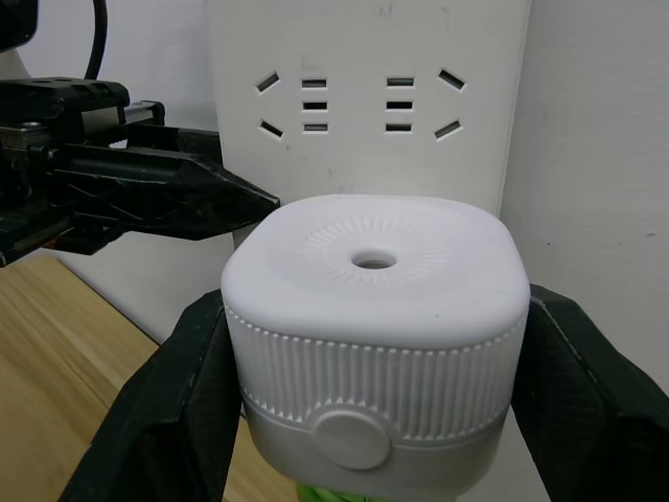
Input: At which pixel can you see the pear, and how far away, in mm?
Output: There isn't a pear in this view.
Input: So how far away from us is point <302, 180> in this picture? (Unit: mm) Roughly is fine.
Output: ~123 mm
